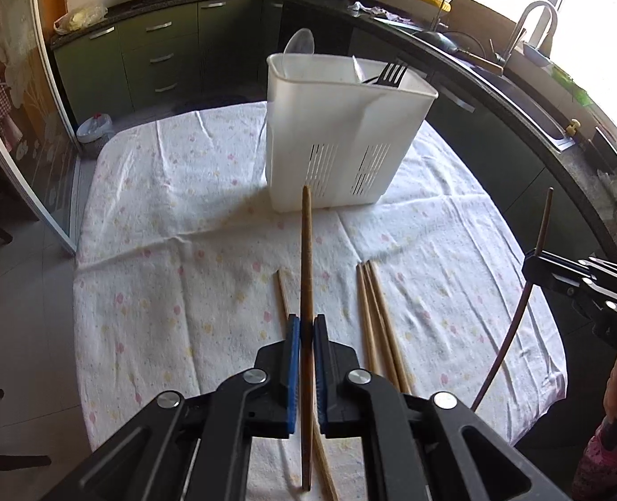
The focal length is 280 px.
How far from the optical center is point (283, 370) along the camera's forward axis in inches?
3.33

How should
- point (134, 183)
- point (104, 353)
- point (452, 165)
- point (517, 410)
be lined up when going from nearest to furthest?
point (104, 353)
point (517, 410)
point (134, 183)
point (452, 165)

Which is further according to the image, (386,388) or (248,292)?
(248,292)

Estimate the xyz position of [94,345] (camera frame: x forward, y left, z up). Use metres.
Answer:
(0.192, 0.204, -0.089)

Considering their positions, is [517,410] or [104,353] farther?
[517,410]

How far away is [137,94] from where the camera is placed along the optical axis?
50.20 inches

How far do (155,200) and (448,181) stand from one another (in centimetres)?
41.1

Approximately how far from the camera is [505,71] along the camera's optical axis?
72.9cm

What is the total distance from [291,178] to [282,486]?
27.7 cm

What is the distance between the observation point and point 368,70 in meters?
0.219

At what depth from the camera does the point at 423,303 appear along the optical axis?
26.9cm

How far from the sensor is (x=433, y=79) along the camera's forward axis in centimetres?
62.4

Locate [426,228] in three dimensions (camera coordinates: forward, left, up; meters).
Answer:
(0.318, -0.146, 0.028)

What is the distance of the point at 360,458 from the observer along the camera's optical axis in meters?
0.183

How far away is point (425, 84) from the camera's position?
20.6cm

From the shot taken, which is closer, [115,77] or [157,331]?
[157,331]

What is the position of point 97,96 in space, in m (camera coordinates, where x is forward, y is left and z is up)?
(1.097, 1.270, 0.946)

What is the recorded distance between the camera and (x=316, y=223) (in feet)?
0.978

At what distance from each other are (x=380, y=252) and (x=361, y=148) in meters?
0.112

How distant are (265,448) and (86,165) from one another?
1.782 meters

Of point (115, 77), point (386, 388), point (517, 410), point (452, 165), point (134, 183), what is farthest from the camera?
point (115, 77)

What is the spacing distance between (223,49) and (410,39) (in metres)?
1.264
